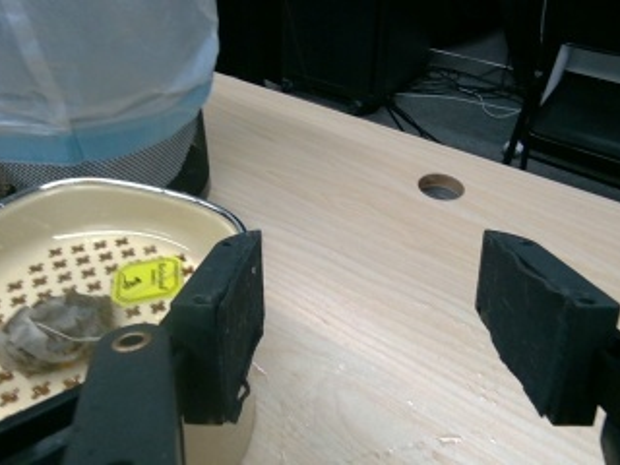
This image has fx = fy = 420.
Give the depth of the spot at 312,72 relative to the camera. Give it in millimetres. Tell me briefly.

Depth: 1877 millimeters.

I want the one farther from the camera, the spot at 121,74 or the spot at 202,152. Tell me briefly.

The spot at 202,152 is the farther one.

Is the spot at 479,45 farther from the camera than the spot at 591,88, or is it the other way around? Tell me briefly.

It would be the spot at 479,45.

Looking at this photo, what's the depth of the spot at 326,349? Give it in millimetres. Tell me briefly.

About 300 millimeters.

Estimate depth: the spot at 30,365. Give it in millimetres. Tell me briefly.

Maybe 178 millimeters.

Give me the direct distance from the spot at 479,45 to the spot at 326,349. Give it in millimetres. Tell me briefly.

Looks like 2316 millimeters.

